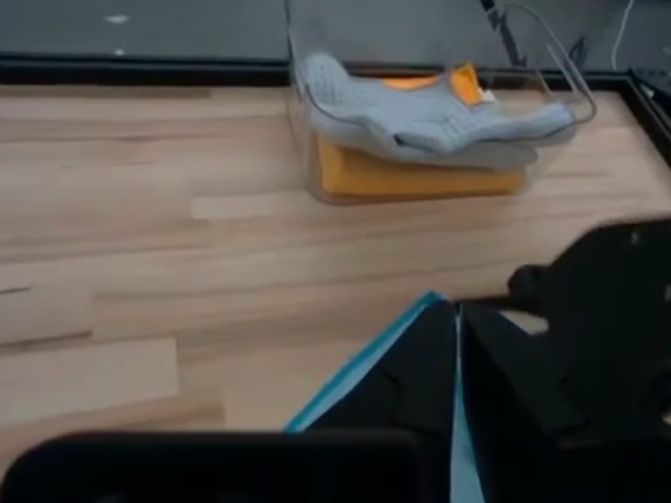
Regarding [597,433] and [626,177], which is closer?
[597,433]

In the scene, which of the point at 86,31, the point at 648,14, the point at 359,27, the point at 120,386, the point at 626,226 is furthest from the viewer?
the point at 648,14

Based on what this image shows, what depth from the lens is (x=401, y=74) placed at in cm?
56.0

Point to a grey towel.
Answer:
[424, 113]

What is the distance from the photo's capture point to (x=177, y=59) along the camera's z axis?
1.728 feet

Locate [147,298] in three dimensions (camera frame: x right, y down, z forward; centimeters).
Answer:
(-13.1, 3.3, 40.5)

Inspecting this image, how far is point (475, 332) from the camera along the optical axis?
0.290 ft

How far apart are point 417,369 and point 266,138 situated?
456 mm

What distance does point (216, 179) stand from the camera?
47.3 cm

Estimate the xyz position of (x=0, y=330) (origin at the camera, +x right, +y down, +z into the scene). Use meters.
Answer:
(-0.211, 0.050, 0.379)

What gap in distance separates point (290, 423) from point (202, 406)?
2.25 inches

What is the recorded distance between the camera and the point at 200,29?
1.884 metres

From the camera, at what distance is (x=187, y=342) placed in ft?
1.286

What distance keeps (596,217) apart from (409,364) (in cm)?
51.1

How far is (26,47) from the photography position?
170.5 centimetres

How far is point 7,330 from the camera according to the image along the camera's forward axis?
0.380m

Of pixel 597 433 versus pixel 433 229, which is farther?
pixel 433 229

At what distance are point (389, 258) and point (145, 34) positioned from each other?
1.678 meters
